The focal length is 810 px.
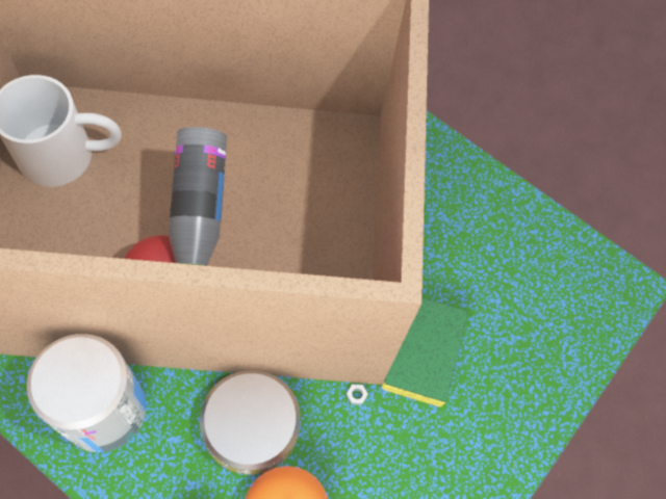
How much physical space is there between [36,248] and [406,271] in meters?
0.397

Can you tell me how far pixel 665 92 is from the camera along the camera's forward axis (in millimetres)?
1837

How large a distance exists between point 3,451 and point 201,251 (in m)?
0.960

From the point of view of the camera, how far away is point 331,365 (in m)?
0.697

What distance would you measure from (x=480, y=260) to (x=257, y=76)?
11.23 inches

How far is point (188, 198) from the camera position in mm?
675

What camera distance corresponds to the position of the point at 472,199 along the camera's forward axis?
2.715 ft

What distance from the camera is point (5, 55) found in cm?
79.3

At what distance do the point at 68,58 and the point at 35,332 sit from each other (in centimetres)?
29.0

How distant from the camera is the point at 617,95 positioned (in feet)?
5.988

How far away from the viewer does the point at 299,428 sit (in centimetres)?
69.4

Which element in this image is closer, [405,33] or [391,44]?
[405,33]

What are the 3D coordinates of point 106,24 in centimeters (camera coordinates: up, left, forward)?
(20.6, 20.7, 74.8)

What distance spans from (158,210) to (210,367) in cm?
17.0

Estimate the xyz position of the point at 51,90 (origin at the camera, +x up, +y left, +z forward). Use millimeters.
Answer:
(149, 264, 768)

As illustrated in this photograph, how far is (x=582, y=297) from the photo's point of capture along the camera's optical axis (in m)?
0.792

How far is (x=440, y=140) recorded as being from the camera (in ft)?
2.798

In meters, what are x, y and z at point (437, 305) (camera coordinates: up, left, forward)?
(-0.052, -0.097, 0.754)

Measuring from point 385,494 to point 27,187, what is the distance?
1.470 feet
